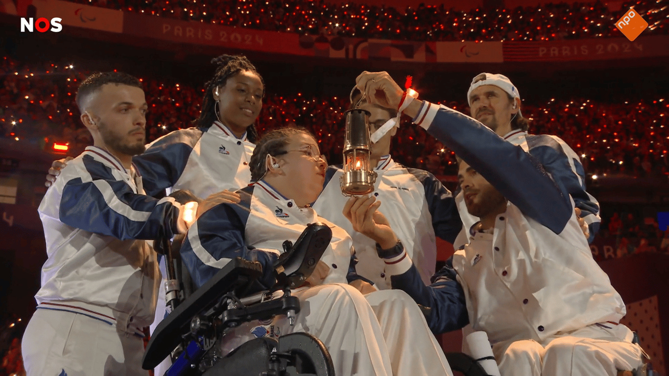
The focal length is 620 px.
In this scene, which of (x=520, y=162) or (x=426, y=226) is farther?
(x=426, y=226)

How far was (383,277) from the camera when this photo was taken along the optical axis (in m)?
3.53

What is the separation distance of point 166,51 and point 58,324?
10355 mm

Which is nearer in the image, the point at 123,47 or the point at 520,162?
the point at 520,162

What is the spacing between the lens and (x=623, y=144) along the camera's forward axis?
11.6m

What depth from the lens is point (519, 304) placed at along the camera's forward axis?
286 centimetres

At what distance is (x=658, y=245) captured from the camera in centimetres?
760

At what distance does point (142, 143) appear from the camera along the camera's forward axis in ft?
10.3

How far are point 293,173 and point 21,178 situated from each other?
6.31m

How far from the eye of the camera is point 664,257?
716cm

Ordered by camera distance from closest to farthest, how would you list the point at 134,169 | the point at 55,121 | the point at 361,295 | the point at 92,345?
the point at 361,295
the point at 92,345
the point at 134,169
the point at 55,121

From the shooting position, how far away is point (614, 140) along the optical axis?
11.8 metres

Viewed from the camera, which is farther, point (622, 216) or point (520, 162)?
point (622, 216)

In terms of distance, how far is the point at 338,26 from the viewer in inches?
522

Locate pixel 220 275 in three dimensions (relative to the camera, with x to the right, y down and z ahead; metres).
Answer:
(-0.39, 0.30, 2.09)

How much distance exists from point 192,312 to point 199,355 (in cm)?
17

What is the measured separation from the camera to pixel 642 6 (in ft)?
43.7

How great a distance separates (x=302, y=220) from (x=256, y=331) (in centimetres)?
72

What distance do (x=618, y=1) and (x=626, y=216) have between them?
20.9 ft

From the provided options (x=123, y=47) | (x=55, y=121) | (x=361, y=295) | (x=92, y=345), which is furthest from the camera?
(x=123, y=47)

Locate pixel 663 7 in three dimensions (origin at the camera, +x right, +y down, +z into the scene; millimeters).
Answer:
(6791, -3727, 12766)

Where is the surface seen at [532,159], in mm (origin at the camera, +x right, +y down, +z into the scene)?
(906, -131, 2826)

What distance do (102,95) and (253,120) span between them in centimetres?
118
